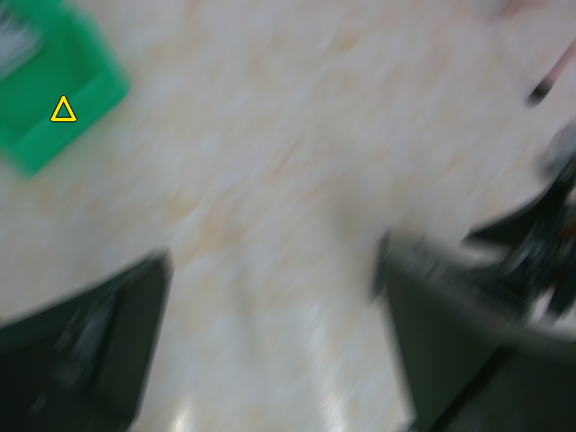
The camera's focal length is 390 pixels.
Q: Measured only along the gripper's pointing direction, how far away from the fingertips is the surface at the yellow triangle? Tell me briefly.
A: The surface at the yellow triangle is 20.2 centimetres ahead.
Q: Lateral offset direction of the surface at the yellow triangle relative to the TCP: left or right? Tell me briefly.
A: Going by the photo, left.
